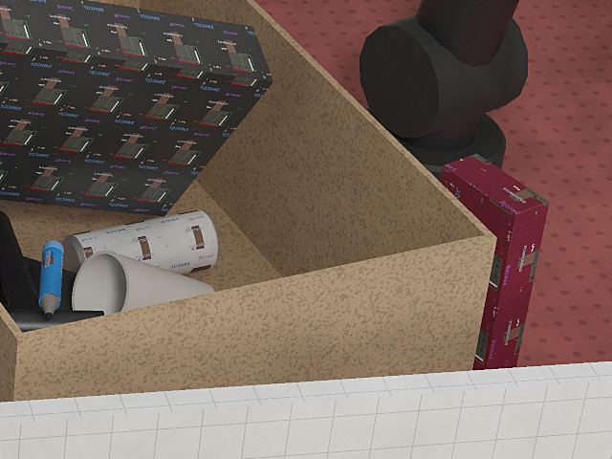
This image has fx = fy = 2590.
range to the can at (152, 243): 7.3 feet
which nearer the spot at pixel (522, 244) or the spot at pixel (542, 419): The spot at pixel (542, 419)
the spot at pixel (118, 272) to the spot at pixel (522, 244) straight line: 1.1 feet
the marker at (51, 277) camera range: 6.6 feet
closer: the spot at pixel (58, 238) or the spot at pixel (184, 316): The spot at pixel (184, 316)
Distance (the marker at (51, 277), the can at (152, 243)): 0.7 feet
